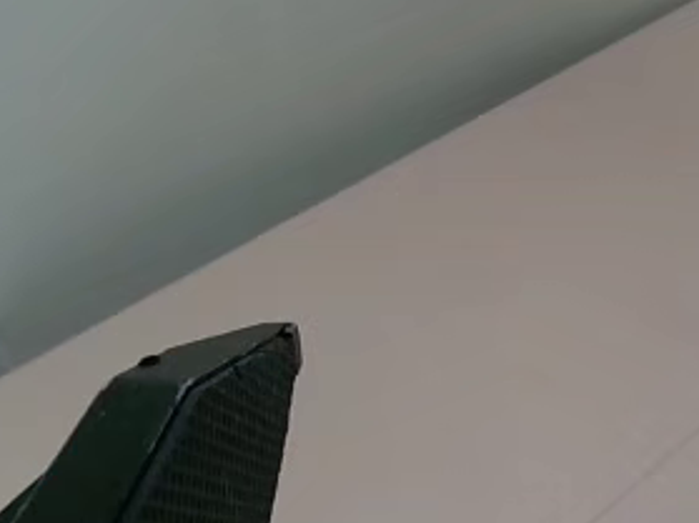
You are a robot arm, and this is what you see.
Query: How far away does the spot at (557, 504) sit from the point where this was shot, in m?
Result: ~0.374m.
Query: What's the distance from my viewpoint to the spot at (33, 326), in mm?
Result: ~643mm.
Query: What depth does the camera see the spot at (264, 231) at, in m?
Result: ~0.692m.
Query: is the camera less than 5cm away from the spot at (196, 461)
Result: No.
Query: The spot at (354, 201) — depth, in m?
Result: ~0.691m.
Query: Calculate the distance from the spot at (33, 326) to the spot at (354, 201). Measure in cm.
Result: ~21.8cm.
